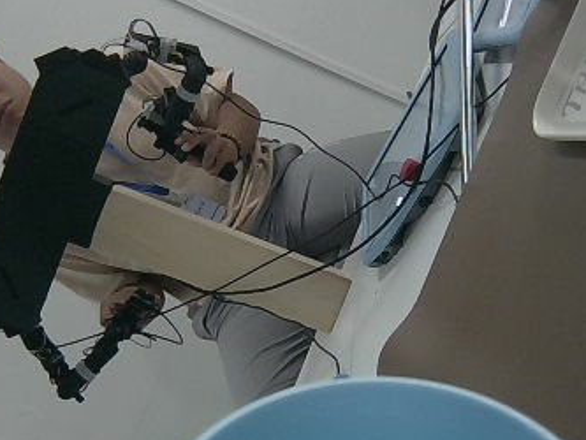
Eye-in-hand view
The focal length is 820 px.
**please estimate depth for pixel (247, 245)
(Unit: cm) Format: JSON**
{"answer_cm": 124.2}

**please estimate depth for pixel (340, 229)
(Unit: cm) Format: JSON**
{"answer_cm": 149.8}

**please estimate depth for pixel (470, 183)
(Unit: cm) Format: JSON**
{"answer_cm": 65.3}

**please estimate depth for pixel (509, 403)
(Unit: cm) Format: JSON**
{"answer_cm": 46.7}

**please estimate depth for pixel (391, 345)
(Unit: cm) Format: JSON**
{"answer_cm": 67.0}

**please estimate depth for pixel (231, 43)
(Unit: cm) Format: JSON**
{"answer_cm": 248.6}

